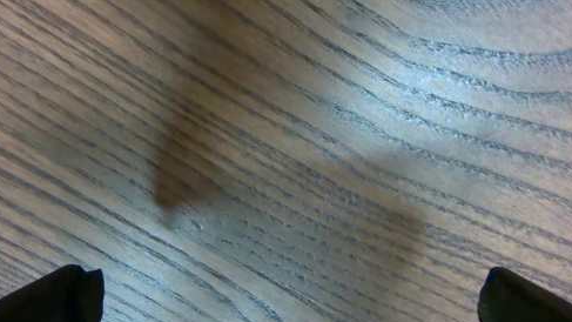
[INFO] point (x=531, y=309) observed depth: 0.077 metres
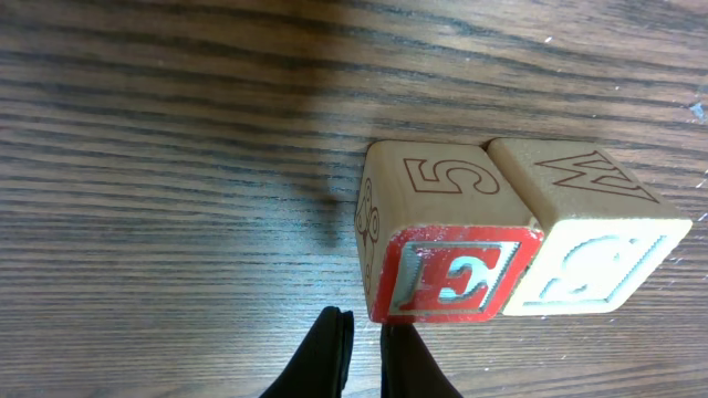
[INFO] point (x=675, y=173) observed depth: 0.101 metres
